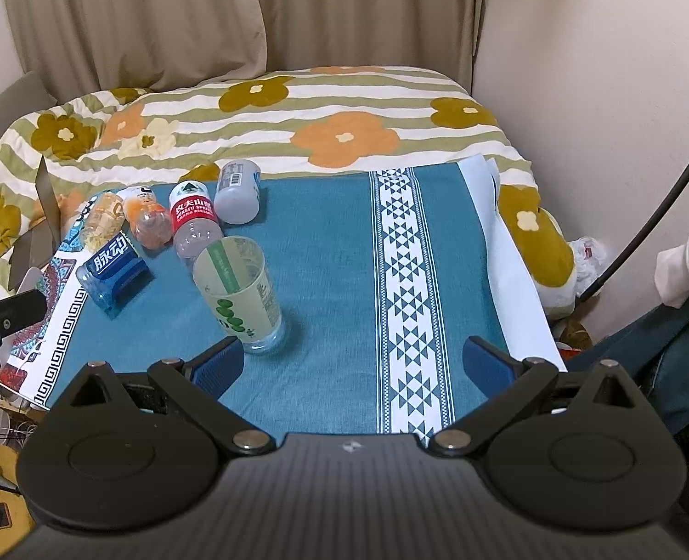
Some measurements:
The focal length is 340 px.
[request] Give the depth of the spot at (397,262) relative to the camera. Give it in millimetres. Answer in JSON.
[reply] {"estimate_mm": 395}
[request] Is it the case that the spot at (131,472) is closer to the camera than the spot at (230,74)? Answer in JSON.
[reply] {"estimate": true}
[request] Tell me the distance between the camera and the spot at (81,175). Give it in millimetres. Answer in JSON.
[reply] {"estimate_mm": 885}
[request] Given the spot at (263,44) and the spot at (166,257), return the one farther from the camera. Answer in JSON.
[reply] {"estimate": "spot at (263,44)"}
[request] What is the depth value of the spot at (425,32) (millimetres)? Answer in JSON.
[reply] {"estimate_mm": 1162}
